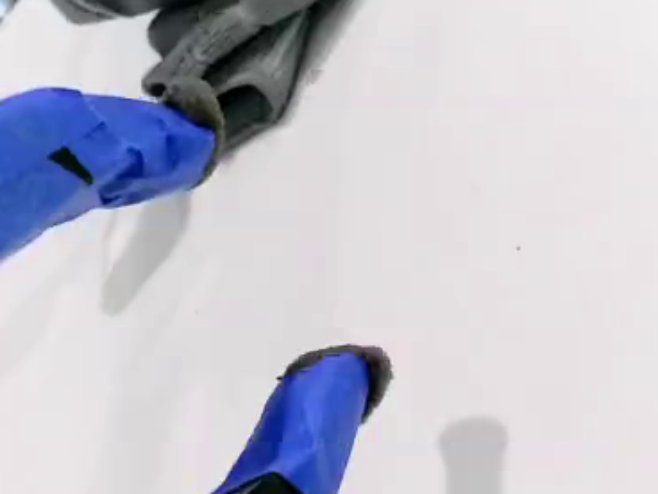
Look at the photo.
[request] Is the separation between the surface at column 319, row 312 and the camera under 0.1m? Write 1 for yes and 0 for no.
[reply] 0
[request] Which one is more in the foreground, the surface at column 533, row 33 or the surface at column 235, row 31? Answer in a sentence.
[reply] The surface at column 533, row 33 is the nearer one.
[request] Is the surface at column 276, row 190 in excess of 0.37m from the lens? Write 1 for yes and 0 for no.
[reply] 0
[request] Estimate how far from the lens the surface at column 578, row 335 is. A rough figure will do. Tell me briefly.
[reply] 0.15m or so.
